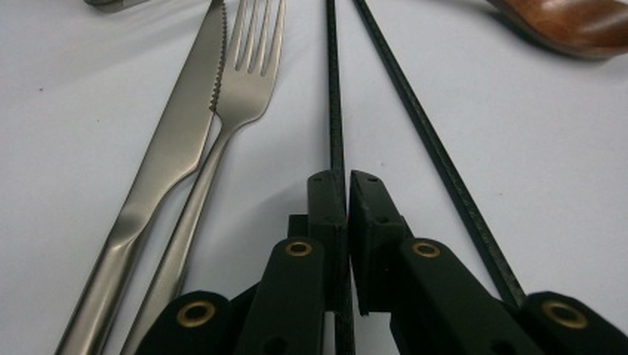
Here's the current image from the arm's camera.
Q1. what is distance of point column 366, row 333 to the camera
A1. 9.3 cm

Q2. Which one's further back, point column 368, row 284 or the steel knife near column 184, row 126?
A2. the steel knife near column 184, row 126

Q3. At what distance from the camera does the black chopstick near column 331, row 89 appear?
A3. 14.7 cm

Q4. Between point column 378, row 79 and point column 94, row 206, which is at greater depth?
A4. point column 378, row 79

